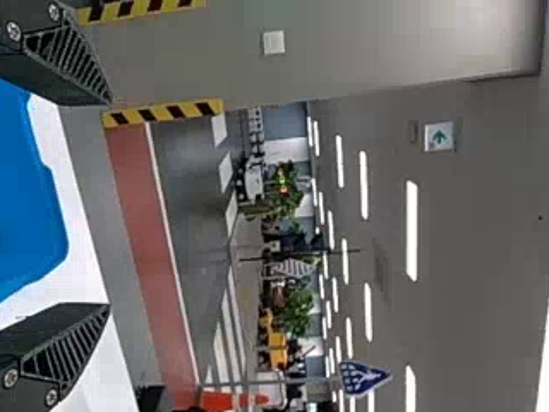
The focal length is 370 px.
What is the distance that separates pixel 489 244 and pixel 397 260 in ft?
8.189

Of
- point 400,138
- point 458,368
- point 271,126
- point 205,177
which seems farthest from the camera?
point 271,126

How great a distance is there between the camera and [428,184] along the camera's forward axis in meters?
4.124

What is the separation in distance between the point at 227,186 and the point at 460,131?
5353mm

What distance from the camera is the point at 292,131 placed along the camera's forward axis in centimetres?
1237.9

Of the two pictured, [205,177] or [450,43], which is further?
[205,177]

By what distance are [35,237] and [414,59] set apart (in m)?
2.324

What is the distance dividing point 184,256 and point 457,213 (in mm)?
2787

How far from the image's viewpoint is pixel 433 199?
4.036 meters

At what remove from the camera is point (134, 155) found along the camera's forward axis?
3.053 meters

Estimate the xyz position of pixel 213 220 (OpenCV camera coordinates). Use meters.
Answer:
(-0.996, 0.235, 5.969)

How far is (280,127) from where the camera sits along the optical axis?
12.363 meters

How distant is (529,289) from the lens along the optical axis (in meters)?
2.602

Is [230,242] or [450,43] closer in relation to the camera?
[450,43]

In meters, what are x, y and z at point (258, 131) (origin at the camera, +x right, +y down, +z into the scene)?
(-0.567, -2.498, 12.392)

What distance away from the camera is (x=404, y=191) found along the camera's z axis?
491.9cm

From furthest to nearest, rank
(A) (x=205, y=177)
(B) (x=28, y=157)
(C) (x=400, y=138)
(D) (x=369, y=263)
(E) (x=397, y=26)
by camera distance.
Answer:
(D) (x=369, y=263) → (A) (x=205, y=177) → (C) (x=400, y=138) → (E) (x=397, y=26) → (B) (x=28, y=157)

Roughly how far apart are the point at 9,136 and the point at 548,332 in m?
2.957

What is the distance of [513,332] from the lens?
9.306ft

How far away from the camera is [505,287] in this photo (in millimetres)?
2890

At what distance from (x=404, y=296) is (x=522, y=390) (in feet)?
8.400

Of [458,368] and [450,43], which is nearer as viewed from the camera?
[450,43]

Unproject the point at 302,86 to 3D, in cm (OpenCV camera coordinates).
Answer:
(16.9, -73.3, 229.4)
